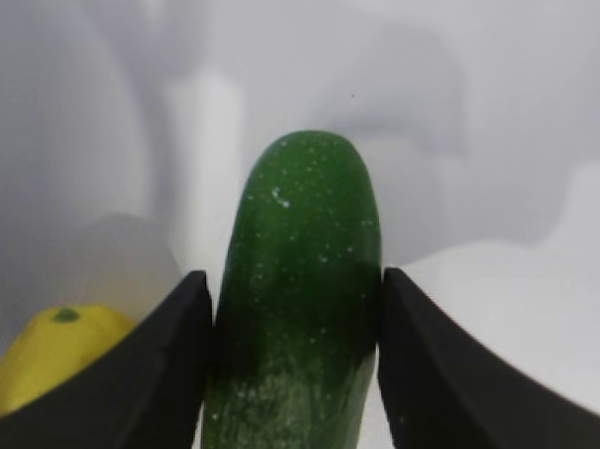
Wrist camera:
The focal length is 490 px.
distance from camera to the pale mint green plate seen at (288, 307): Not in this picture.
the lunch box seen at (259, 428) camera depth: Not in frame.
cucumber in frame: Yes.
